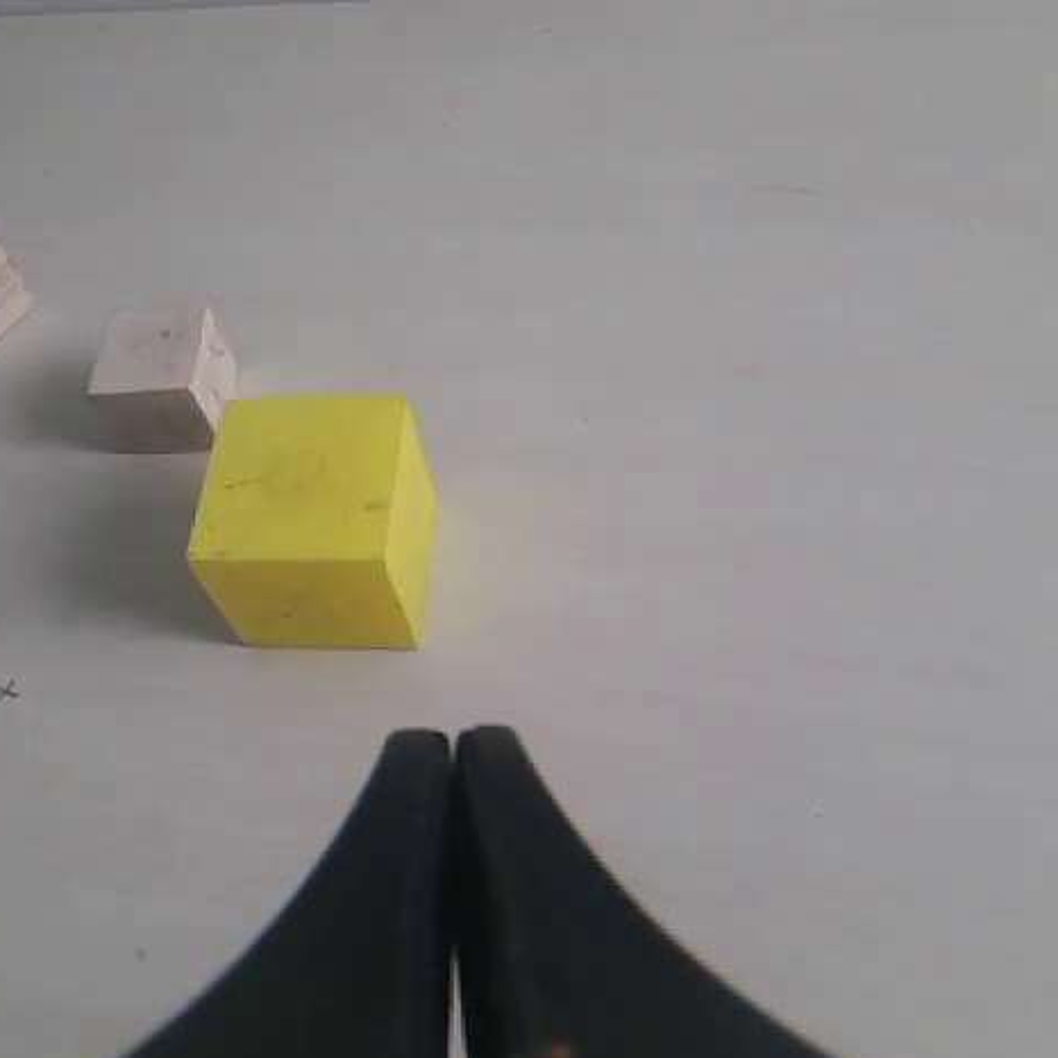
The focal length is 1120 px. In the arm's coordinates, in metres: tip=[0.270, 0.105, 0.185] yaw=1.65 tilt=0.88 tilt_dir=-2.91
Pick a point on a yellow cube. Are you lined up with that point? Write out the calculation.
Yellow cube: pixel (318, 500)
Spot straight below the gripper: (562, 1010)
Gap right in the image: about -0.064 m
Gap up in the image: about 0.133 m
Image right, in the arm's axes = (cos(yaw), sin(yaw)) = (cos(1.65), sin(1.65)) = (-0.079, 0.997)
Image up, in the arm's axes = (-sin(yaw), cos(yaw)) = (-0.997, -0.079)
Move = gap right * image right + gap up * image up = -0.064 * (-0.079, 0.997) + 0.133 * (-0.997, -0.079) = (-0.128, -0.074) m
New position = tip + move = (0.270, 0.105) + (-0.128, -0.074) = (0.142, 0.031) m
Distance to move = sqrt((-0.128)^2 + (-0.074)^2) = 0.148 m
Lined up (within 0.02 m)? 0.148 >= 0.02, so no
